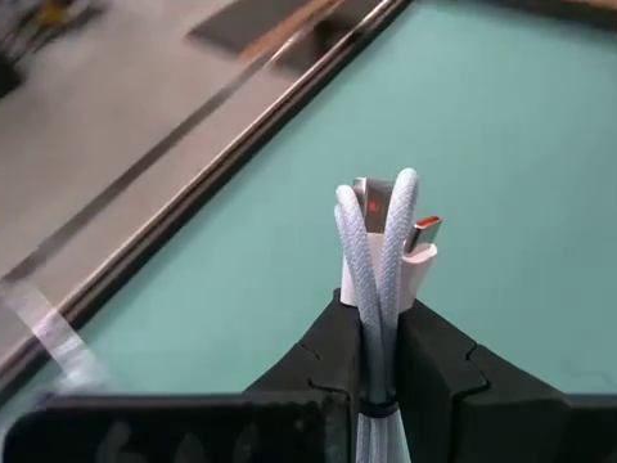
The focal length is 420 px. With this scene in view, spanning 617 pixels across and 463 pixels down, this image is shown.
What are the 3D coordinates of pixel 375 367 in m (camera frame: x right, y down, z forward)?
(0.014, 0.029, 0.088)

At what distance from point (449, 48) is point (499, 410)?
0.602 m

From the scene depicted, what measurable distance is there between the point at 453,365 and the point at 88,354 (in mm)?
383

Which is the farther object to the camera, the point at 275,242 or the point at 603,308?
the point at 275,242

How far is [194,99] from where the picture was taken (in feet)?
6.665

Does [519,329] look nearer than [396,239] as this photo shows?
No

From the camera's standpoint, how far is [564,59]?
50.6cm

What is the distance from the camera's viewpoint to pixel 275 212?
431mm

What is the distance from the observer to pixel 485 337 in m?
0.321

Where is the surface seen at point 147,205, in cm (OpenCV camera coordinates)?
(-63.2, -10.3, 168.4)

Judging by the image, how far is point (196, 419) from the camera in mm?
35

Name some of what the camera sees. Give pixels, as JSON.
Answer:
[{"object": "white cable", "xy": [375, 264]}]

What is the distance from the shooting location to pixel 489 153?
0.433 m

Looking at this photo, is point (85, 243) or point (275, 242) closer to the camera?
point (275, 242)

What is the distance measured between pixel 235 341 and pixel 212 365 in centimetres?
2.6

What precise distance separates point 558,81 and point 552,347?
345 mm

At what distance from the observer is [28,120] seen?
6.990 ft

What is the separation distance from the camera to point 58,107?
2.167m
